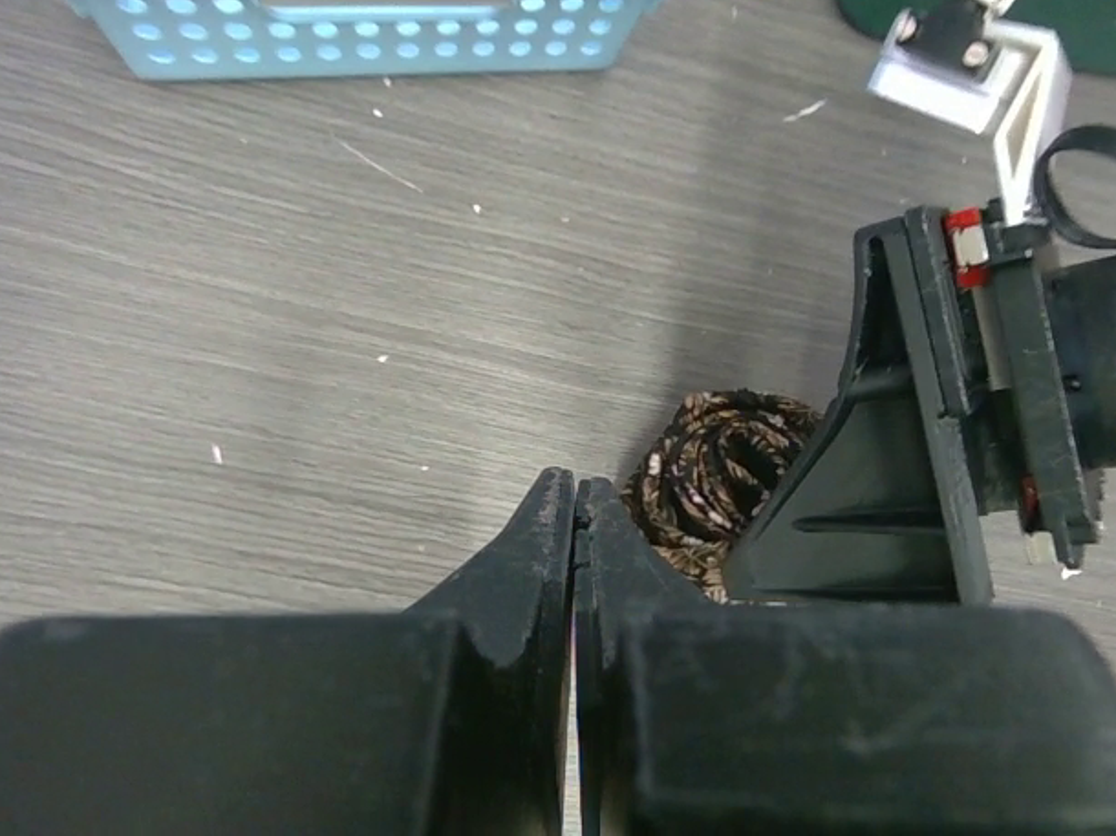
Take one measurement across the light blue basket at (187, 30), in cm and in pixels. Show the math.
True size ≈ 18.7 cm
Edge pixels: (92, 19), (637, 19)
Size in pixels = 637 - 92 = 545 px
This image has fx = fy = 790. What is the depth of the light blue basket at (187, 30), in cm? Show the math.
Depth = focal length × true size / size in pixels = 790 × 18.7 / 545 = 27.1 cm
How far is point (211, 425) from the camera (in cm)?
29.0
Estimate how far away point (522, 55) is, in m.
0.316
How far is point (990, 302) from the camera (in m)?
0.195
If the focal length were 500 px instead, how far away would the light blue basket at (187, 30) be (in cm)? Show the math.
Depth = focal length × true size / size in pixels = 500 × 18.7 / 545 = 17.2 cm
